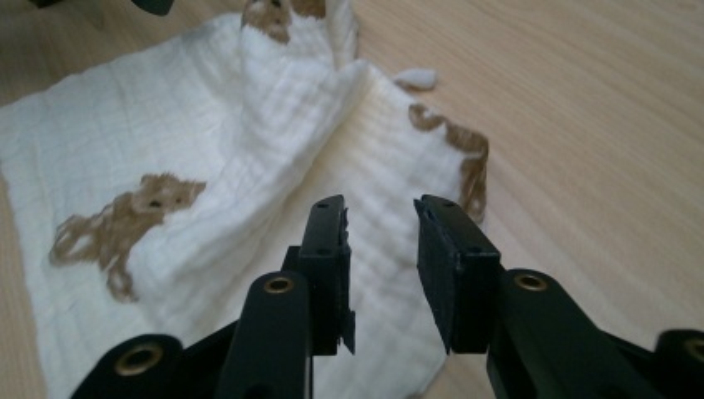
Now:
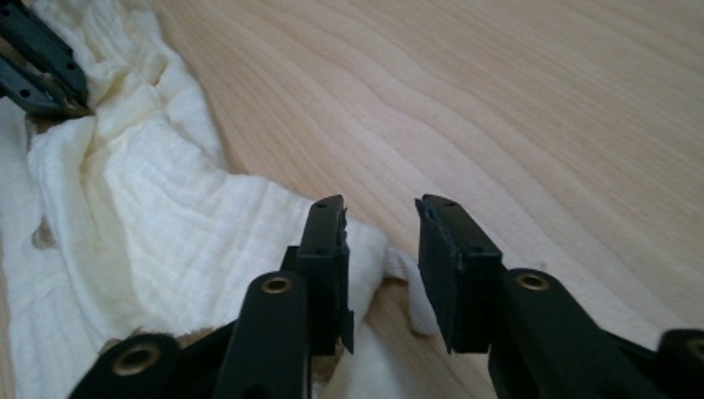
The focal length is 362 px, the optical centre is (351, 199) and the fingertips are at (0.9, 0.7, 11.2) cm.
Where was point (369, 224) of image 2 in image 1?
[378, 236]
